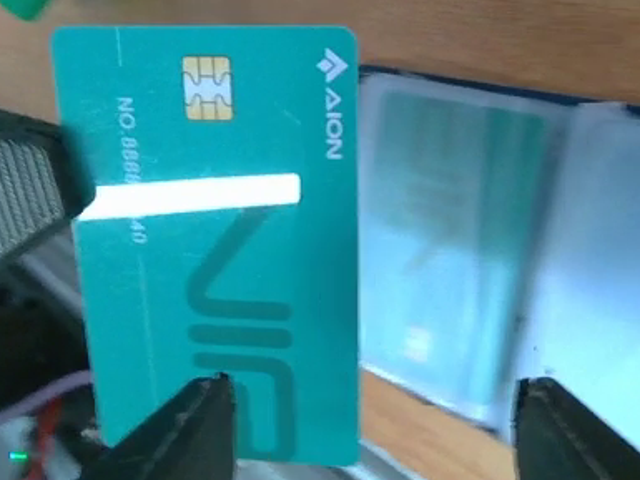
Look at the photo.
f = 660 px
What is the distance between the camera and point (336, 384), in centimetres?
12.7 cm
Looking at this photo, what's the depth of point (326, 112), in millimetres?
109 mm
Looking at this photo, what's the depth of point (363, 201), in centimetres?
21.3 cm
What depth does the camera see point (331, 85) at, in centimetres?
10.7 cm
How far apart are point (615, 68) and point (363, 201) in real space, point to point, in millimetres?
87 mm
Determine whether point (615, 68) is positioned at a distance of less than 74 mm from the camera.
nope
